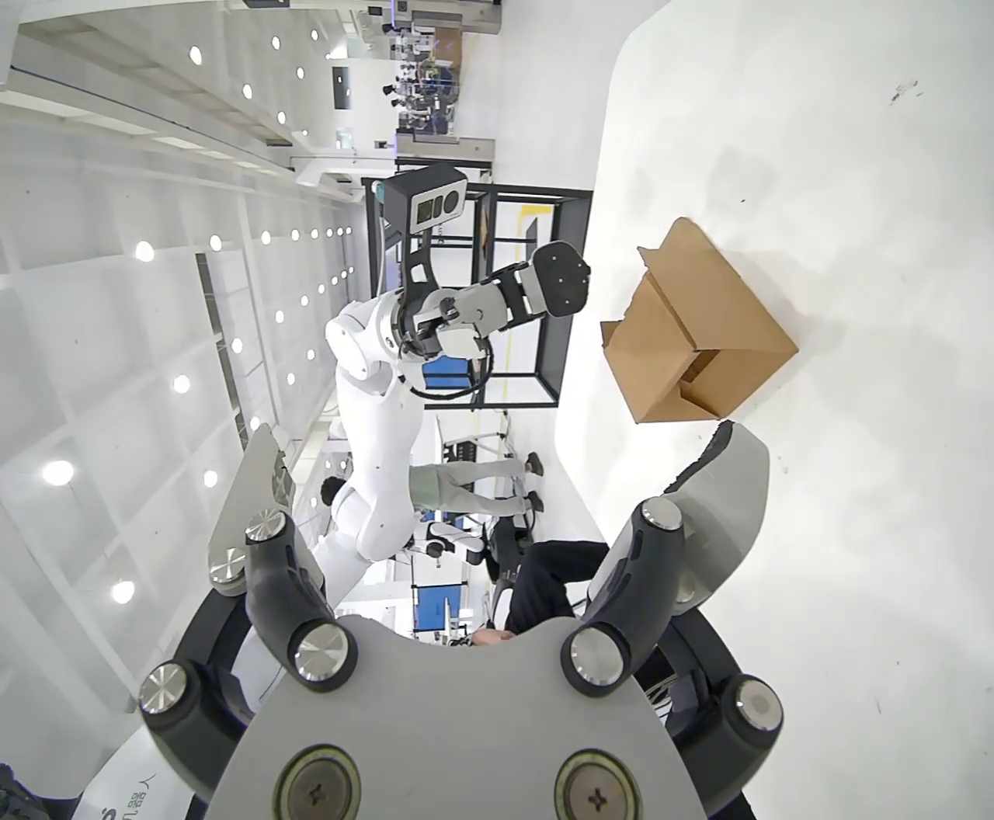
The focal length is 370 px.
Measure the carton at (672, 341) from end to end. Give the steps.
Real size ≈ 12.2 cm
Edges: (617, 387), (745, 281)
Size in the image = √((745 − 617)² + (387 − 281)²) = 166 px
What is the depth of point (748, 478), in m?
0.080
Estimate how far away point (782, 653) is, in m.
0.234
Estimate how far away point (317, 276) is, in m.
6.008
